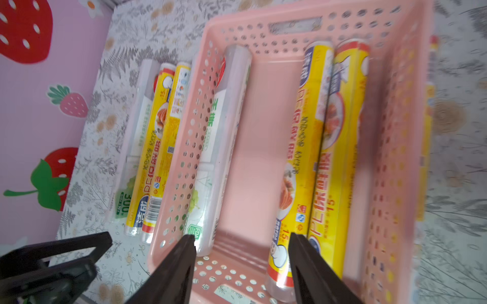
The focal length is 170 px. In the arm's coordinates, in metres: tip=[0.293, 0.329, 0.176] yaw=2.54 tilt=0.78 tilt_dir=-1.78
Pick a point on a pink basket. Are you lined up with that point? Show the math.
Pink basket: at (393, 23)
Where the gripper would land if it went straight down: (278, 218)
Offset right in the image: about 0.140 m
Offset up in the image: about 0.202 m
Image right, in the arm's axes = (cos(yaw), sin(yaw)) = (cos(2.54), sin(2.54)) = (-0.824, 0.566)
Image up, in the arm's axes = (-sin(yaw), cos(yaw)) = (-0.566, -0.824)
Move = offset right * image right + offset up * image up = 0.140 * (-0.824, 0.566) + 0.202 * (-0.566, -0.824) = (-0.230, -0.087) m
New position = tip + move = (0.293, 0.329) + (-0.230, -0.087) = (0.063, 0.242) m
Length of the move = sqrt((-0.230)^2 + (-0.087)^2) = 0.246 m
Lined up (within 0.02 m)? 0.246 >= 0.02, so no
